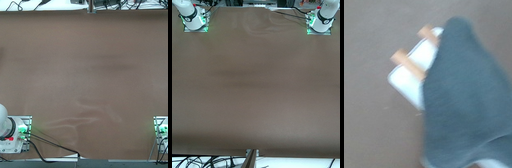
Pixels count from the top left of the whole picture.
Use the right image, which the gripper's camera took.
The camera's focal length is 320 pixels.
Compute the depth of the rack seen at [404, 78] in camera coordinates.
That's 470 millimeters.
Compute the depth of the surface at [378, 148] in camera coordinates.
That's 475 millimeters.
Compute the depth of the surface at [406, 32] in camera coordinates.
That's 469 millimeters.
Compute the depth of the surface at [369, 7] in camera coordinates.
That's 467 millimeters.
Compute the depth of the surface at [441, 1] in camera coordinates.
That's 468 millimeters.
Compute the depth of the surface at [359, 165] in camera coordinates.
That's 476 millimeters.
